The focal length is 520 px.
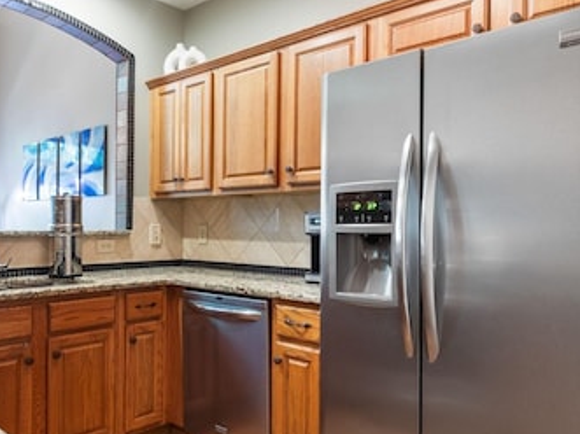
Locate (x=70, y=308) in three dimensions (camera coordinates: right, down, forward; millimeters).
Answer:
(-1025, 430, 2293)

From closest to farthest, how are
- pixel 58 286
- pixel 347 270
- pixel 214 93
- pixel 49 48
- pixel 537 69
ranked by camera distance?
pixel 537 69 < pixel 347 270 < pixel 58 286 < pixel 214 93 < pixel 49 48

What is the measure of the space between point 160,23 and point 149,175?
1.06 m

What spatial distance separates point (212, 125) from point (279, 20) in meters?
0.76

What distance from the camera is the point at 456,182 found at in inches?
66.6

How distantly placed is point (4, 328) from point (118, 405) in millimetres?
731

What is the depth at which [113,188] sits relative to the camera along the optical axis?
382cm

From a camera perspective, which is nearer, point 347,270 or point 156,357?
point 347,270

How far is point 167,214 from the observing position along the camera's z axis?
11.3ft

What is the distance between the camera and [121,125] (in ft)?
10.9

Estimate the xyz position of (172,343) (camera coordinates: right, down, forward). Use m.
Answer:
(-0.64, 0.68, 2.71)

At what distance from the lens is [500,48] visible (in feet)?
5.38

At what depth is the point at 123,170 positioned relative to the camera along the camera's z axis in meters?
3.27

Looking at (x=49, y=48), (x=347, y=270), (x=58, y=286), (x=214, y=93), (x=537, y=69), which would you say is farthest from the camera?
(x=49, y=48)

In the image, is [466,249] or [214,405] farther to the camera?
[214,405]

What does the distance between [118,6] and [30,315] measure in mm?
2074

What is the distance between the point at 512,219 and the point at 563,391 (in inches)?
18.5

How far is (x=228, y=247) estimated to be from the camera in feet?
10.7

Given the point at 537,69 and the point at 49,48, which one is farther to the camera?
the point at 49,48

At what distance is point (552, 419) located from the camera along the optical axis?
4.97 ft

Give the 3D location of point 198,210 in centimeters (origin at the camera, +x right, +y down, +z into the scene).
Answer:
(-62, -4, 345)

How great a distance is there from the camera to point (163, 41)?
3498mm

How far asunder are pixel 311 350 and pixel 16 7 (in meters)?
2.43
